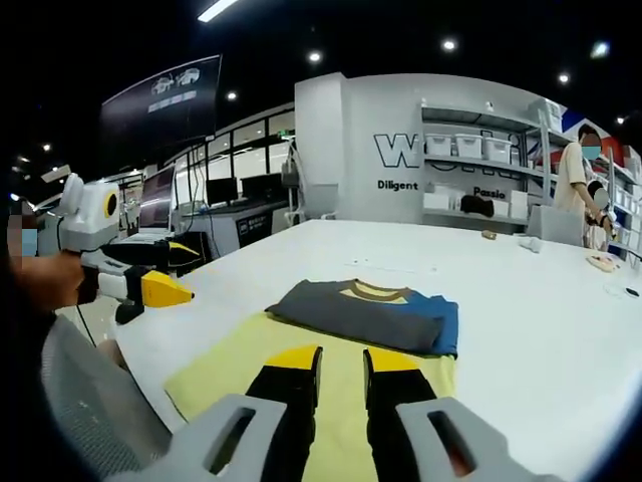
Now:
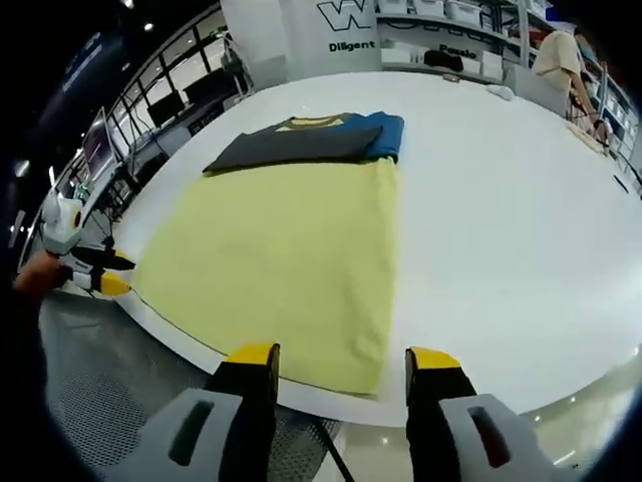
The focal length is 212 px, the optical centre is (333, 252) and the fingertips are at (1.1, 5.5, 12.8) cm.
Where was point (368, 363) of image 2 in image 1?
out of view
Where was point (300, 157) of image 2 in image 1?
[369, 339]
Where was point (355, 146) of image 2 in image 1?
[422, 341]
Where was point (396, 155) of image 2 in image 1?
[456, 351]
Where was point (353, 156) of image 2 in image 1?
[420, 351]
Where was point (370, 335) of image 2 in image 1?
out of view
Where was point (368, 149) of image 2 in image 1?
[434, 346]
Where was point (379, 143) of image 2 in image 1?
[443, 340]
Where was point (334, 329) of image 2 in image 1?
out of view
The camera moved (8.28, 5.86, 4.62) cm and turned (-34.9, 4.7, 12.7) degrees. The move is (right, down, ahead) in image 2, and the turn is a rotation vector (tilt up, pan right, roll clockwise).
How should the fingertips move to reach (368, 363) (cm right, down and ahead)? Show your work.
Match in image 1: out of view, so can't triangulate
Depth by eye ≈ 12.5 cm
Right of the camera ≈ 2.4 cm
Down from the camera ≈ 7.3 cm
From the fingertips = (right, down, depth) − fingertips = (2.4, 7.3, 12.5) − (1.1, 5.5, 12.8) = (1.3, 1.8, -0.3) cm
If I closed now, would that point be between the fingertips? maybe
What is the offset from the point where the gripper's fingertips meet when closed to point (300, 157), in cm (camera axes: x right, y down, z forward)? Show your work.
Match in image 1: (369, 339)
Lens distortion: too large to triangulate
Depth by eye ≈ 27.2 cm
Right of the camera ≈ -4.6 cm
Down from the camera ≈ -13.3 cm
From the fingertips = (right, down, depth) − fingertips = (-4.6, -13.3, 27.2) − (1.1, 5.5, 12.8) = (-5.7, -18.8, 14.4) cm
If I closed now, would that point be between the fingertips? no
